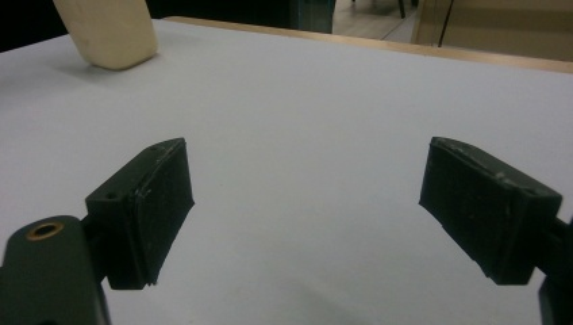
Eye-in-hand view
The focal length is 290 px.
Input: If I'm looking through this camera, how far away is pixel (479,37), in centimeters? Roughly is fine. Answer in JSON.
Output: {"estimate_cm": 130}
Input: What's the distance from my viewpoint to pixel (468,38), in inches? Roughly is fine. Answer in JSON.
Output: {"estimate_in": 52}
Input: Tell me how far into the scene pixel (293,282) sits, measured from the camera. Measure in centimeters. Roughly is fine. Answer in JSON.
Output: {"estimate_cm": 15}
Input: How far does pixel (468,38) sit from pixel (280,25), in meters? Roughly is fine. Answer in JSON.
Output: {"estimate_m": 0.90}
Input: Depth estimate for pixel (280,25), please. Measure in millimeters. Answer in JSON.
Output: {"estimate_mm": 1539}
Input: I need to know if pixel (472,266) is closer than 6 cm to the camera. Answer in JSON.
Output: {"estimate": false}
